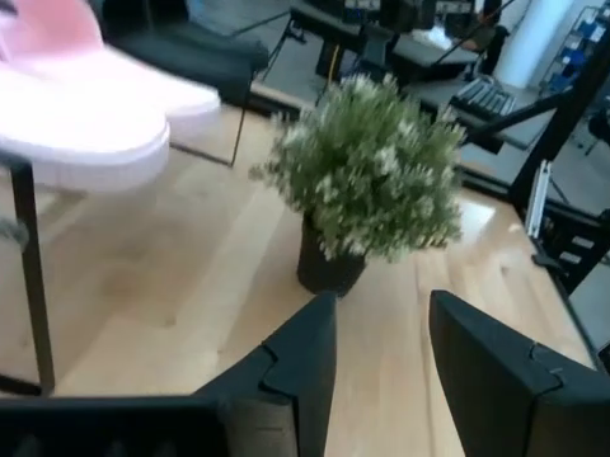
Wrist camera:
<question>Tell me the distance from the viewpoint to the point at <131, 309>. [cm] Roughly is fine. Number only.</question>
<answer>37</answer>
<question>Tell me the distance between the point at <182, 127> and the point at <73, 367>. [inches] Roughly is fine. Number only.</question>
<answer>8</answer>
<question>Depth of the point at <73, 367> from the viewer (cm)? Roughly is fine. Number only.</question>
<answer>31</answer>
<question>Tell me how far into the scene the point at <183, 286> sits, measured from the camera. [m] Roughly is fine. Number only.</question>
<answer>0.40</answer>
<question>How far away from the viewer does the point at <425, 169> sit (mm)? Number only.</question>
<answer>326</answer>
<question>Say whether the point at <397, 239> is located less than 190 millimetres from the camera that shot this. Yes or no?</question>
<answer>no</answer>
